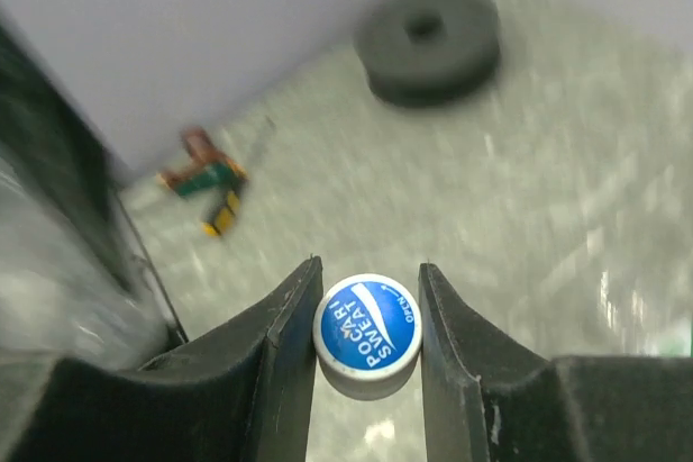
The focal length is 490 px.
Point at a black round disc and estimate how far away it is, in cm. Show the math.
Position in the image: (428, 38)
Opposite edges: (365, 70), (498, 22)
Size in pixels = sqrt((498 - 365)**2 + (70 - 22)**2) = 141 px
Actual size ~ 18.5 cm
Distance = focal length * actual size / size in pixels = 490 * 18.5 / 141 = 64.3 cm
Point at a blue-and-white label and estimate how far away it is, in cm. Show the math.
Position in the image: (368, 320)
Opposite edges: (327, 305), (409, 346)
Size in pixels = sqrt((409 - 327)**2 + (346 - 305)**2) = 92 px
Actual size ~ 2.3 cm
Distance = focal length * actual size / size in pixels = 490 * 2.3 / 92 = 12.2 cm
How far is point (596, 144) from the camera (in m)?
0.586
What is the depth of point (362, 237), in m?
0.588
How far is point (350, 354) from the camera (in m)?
0.114
